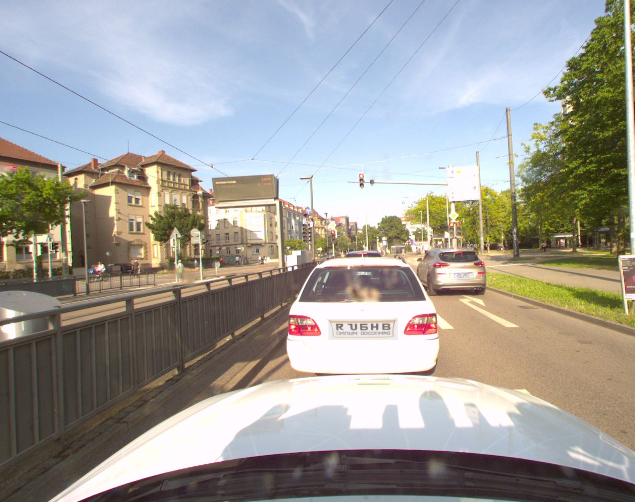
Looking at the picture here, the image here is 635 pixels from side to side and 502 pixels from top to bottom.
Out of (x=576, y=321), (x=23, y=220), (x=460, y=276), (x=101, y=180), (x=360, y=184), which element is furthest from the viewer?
(x=101, y=180)

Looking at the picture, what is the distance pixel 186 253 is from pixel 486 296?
169ft

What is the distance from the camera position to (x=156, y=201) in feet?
167

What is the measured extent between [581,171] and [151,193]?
52.8 meters

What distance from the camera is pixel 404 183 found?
738 inches

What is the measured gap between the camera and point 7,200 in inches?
1340

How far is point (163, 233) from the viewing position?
143ft

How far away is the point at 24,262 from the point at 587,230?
1987 inches

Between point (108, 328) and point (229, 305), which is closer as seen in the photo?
point (108, 328)

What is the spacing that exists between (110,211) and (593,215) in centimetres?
5366

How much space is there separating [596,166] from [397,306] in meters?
15.1

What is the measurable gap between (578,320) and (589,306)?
0.95m

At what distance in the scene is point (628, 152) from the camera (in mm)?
5765

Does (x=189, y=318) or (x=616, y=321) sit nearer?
(x=189, y=318)

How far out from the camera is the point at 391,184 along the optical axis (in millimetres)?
18806

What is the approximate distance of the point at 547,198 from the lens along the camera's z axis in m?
22.6

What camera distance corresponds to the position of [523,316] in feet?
22.3

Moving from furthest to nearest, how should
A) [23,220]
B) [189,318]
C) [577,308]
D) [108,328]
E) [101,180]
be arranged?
[101,180], [23,220], [577,308], [189,318], [108,328]

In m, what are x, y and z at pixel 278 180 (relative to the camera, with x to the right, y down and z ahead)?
(-0.99, -1.92, 9.18)

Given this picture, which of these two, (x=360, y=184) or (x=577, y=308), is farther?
(x=360, y=184)

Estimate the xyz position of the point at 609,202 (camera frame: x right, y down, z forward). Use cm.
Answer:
(1439, -234, 1412)

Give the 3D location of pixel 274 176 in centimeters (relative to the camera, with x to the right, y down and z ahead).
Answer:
(-107, -195, 884)

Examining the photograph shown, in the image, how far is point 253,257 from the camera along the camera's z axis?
78.2m
